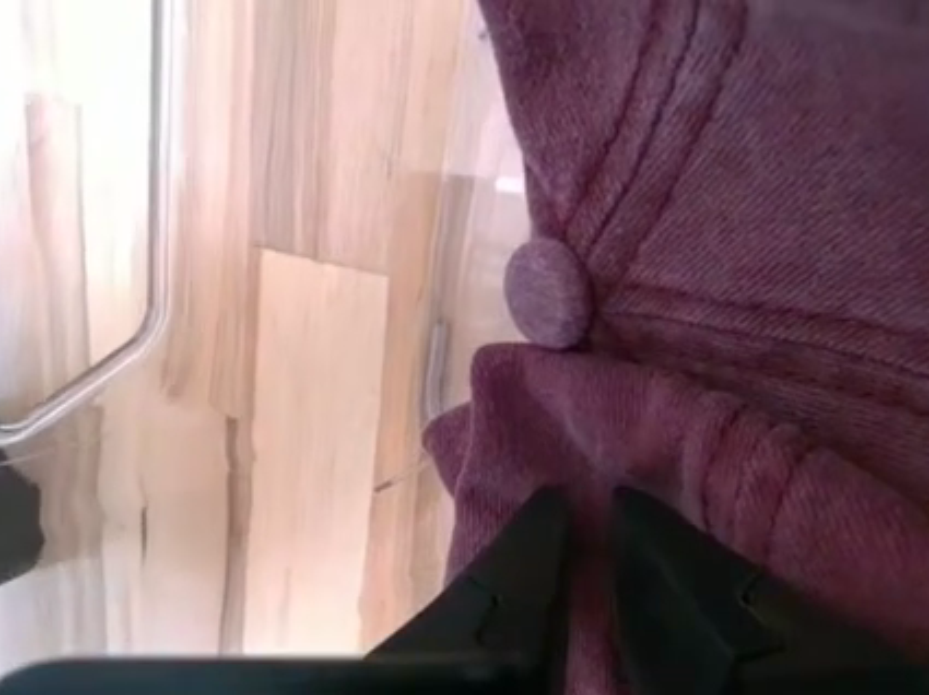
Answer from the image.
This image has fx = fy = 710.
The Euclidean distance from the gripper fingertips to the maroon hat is 2.2 inches.
